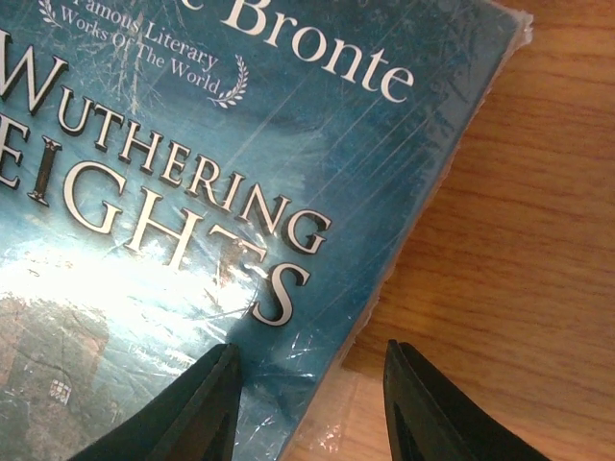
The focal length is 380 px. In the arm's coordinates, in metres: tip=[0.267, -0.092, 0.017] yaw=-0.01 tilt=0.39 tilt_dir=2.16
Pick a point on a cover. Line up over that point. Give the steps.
Cover: pixel (144, 192)
Going straight down, the gripper lands at: (312, 363)
Gap right in the image ~ -0.041 m
Gap up in the image ~ 0.043 m
Image right, in the arm's axes = (cos(yaw), sin(yaw)) = (cos(-0.01), sin(-0.01)) = (1.000, -0.010)
Image up, in the arm's axes = (-sin(yaw), cos(yaw)) = (0.010, 1.000)
Move = gap right * image right + gap up * image up = -0.041 * (1.000, -0.010) + 0.043 * (0.010, 1.000) = (-0.041, 0.043) m
Goal = tip + move = (0.267, -0.092) + (-0.041, 0.043) = (0.226, -0.049) m
Distance to move = sqrt((-0.041)**2 + 0.043**2) = 0.059 m
Lined up already (within 0.02 m)? 0.059 >= 0.02, so no
